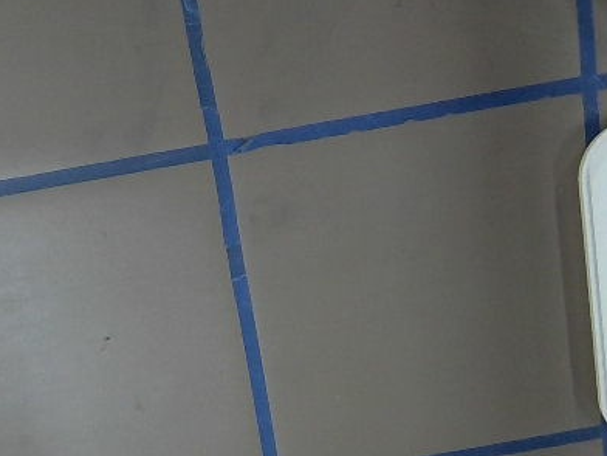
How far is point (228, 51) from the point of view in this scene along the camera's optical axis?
444mm

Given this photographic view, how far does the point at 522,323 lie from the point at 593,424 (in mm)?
94

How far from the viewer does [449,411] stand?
50.3 centimetres

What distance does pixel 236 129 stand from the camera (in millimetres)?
453

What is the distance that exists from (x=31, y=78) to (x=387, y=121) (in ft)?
0.729

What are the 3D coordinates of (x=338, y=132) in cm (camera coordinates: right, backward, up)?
(2.2, -46.0, 6.0)

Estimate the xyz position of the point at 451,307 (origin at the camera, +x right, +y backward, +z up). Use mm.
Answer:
(98, -489, -54)

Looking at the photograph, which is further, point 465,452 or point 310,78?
point 465,452

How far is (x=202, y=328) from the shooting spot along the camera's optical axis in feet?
1.555

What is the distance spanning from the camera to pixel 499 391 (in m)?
0.505

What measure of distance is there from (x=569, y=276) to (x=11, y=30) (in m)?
0.389

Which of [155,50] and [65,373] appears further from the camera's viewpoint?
[65,373]

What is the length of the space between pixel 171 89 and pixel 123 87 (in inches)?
1.16

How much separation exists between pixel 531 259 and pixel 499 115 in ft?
0.321

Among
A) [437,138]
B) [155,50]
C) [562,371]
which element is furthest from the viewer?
[562,371]

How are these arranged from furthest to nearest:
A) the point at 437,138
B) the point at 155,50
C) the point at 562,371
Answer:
the point at 562,371 > the point at 437,138 > the point at 155,50

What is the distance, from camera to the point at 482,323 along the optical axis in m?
0.494

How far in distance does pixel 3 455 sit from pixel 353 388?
0.245 metres

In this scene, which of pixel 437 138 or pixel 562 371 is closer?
pixel 437 138

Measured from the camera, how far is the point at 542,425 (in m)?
0.513

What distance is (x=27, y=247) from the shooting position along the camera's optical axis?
45.2 cm

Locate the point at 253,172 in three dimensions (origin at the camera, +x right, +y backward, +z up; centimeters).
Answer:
(-3.2, -45.9, 3.5)

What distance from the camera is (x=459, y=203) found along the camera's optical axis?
1.564ft
